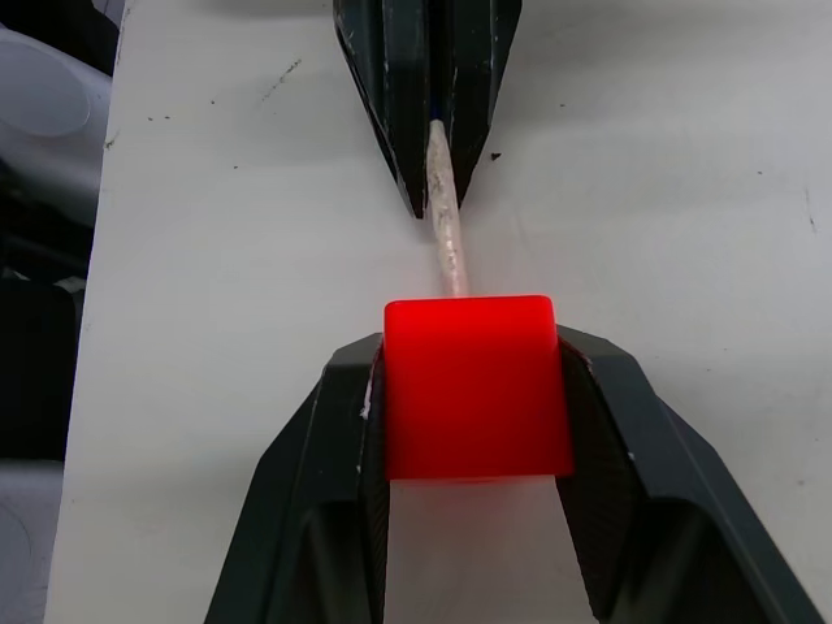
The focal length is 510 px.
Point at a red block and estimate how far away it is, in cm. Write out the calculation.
Location: (475, 410)
Edge pixels: (473, 298), (479, 477)
Span in the image = √((479 - 473)² + (477 - 298)²) = 179 px
Real span ≈ 2.8 cm
Depth = focal length · real span / span in the image = 510 · 2.8 / 179 = 8.0 cm
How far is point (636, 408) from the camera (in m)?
0.065
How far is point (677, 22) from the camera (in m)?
0.128
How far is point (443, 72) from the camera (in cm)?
9.9
